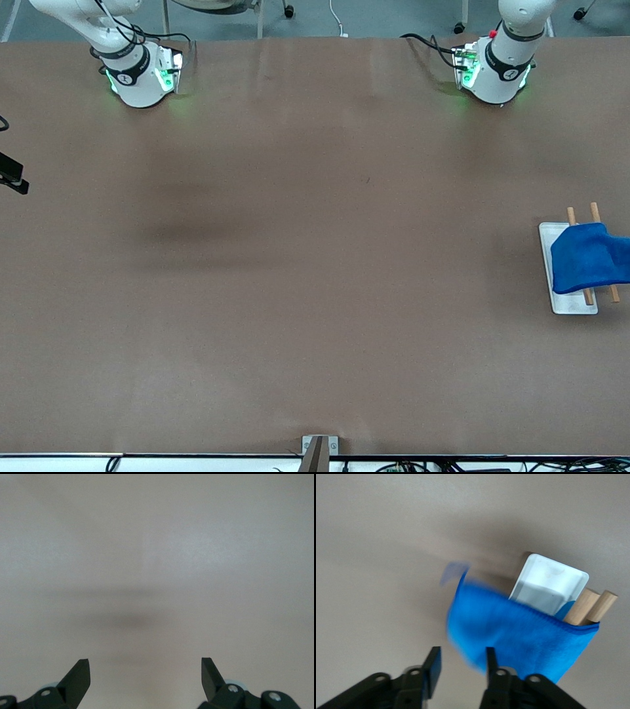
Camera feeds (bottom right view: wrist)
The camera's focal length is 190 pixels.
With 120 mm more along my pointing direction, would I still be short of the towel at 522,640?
No
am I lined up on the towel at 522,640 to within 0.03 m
No
